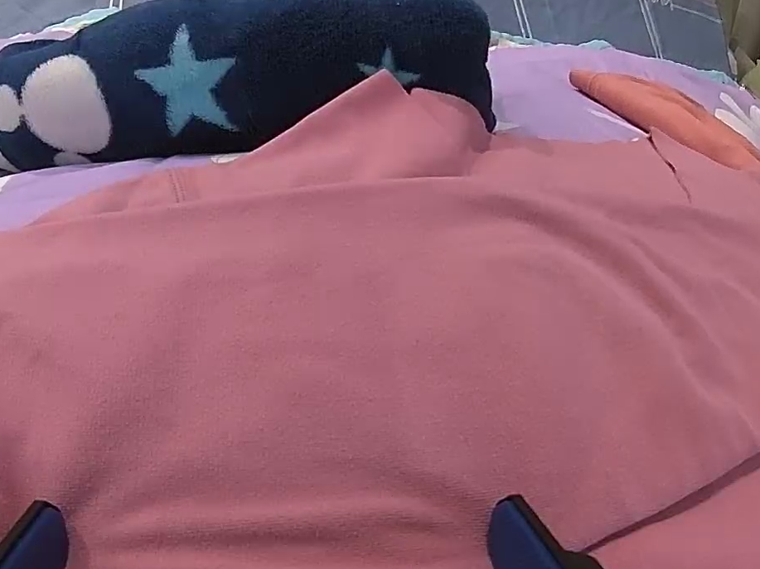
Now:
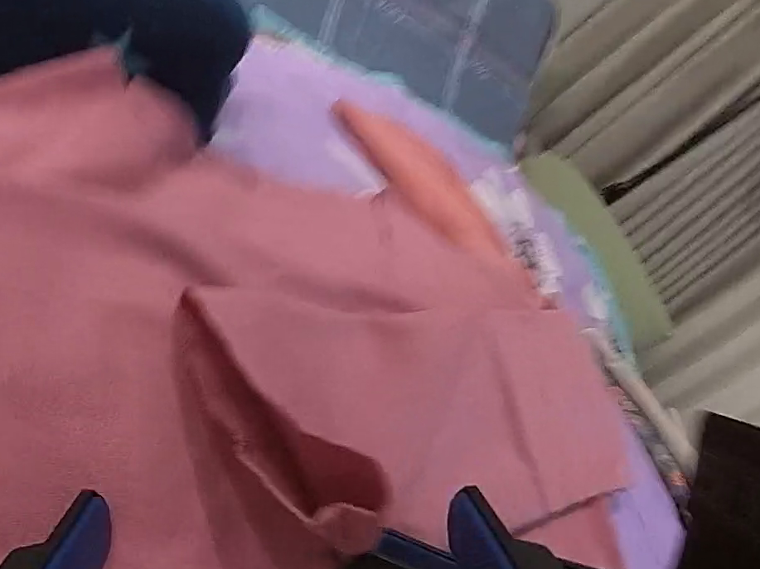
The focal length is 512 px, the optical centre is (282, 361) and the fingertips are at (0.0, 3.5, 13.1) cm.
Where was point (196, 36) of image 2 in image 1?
[450, 36]
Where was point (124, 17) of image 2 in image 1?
[378, 40]
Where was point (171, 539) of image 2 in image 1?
[593, 459]
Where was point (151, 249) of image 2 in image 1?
[500, 212]
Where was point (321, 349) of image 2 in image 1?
[672, 264]
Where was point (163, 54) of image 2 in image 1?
[425, 64]
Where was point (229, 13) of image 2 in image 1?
[470, 7]
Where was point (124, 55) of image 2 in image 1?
[394, 72]
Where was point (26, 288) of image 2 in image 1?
[409, 262]
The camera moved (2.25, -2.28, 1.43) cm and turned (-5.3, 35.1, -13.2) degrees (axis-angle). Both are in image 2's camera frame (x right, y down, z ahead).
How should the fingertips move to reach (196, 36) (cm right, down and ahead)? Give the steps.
Match in image 1: (450, 36)
Lens distortion: too large to triangulate
Depth ≈ 16.8 cm
Right of the camera ≈ -3.4 cm
Down from the camera ≈ -12.7 cm
From the fingertips = (right, down, depth) − fingertips = (-3.4, -12.7, 16.8) − (0.0, 3.5, 13.1) = (-3.4, -16.2, 3.7) cm
Would closing now pinch that exact spot? no
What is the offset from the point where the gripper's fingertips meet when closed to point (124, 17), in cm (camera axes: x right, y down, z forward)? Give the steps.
Match in image 1: (378, 40)
Lens distortion: too large to triangulate
Depth ≈ 15.7 cm
Right of the camera ≈ -6.1 cm
Down from the camera ≈ -13.2 cm
From the fingertips = (right, down, depth) − fingertips = (-6.1, -13.2, 15.7) − (0.0, 3.5, 13.1) = (-6.1, -16.7, 2.6) cm
Would closing now pinch that exact spot? no
